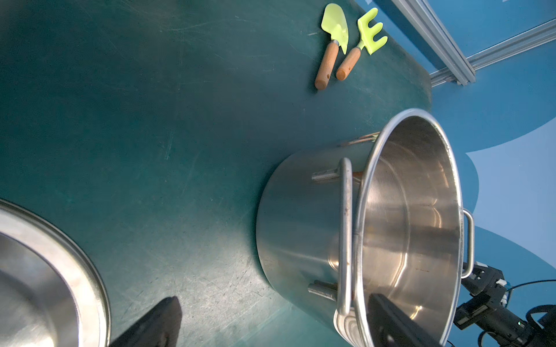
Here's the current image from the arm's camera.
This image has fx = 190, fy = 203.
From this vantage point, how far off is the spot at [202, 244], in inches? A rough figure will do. Approx. 9 inches
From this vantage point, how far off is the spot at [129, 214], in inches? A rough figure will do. Approx. 8 inches
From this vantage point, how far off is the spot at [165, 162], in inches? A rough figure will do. Approx. 9 inches
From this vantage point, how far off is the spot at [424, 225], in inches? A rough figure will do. Approx. 12 inches
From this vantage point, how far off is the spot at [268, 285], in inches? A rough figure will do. Approx. 11 inches
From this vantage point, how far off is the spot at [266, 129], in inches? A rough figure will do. Approx. 12 inches
